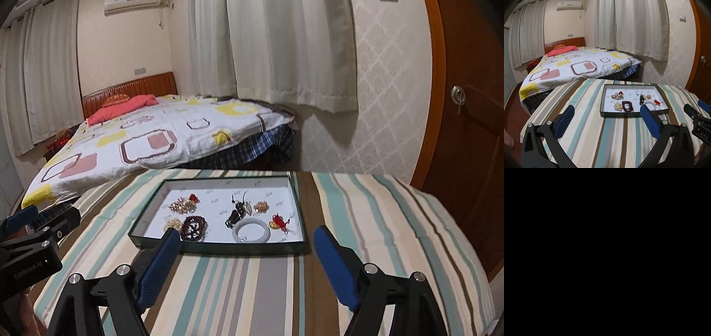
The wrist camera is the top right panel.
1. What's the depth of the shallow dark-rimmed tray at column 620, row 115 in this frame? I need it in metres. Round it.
0.30 m
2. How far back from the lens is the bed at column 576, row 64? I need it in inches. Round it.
30 in
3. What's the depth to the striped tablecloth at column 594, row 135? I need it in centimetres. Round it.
24 cm
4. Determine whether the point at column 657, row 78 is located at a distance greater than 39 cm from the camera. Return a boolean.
true
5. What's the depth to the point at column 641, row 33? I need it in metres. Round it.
0.81 m
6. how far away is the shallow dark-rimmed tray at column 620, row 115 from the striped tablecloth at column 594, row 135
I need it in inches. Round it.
5 in
